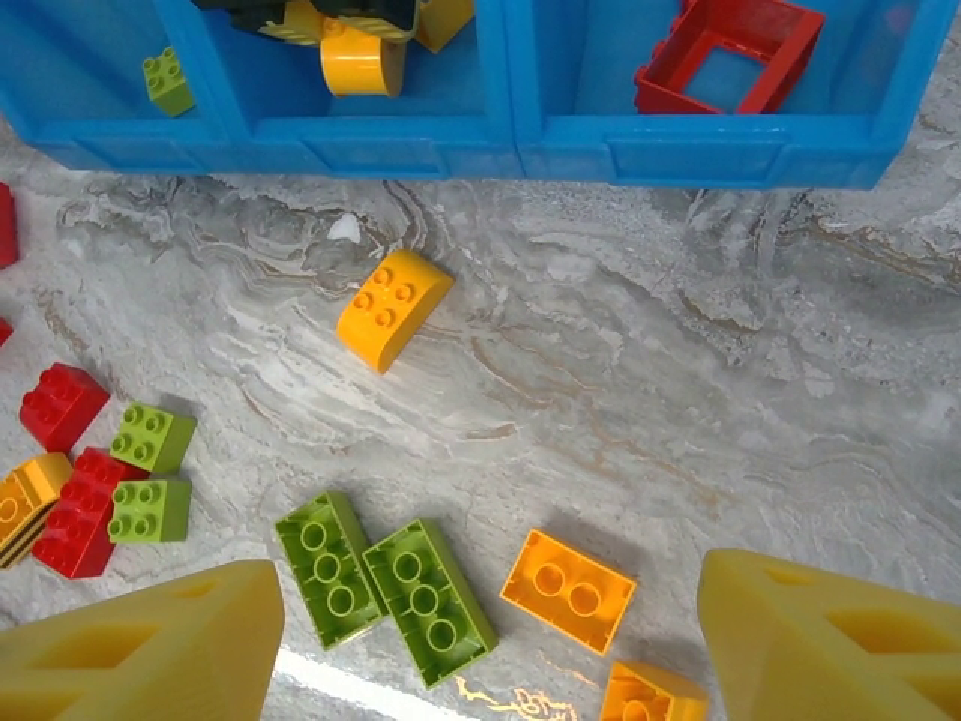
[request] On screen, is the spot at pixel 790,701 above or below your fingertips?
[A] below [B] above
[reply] A
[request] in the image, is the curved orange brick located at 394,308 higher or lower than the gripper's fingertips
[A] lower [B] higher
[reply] B
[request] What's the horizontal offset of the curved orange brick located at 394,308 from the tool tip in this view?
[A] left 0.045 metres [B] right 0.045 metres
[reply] A
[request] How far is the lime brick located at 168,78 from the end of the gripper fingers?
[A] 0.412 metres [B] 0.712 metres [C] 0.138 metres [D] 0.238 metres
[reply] A
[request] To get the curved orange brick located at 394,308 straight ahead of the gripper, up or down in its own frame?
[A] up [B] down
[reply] B
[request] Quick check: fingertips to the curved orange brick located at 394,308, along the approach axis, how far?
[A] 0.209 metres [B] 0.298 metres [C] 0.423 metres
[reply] A
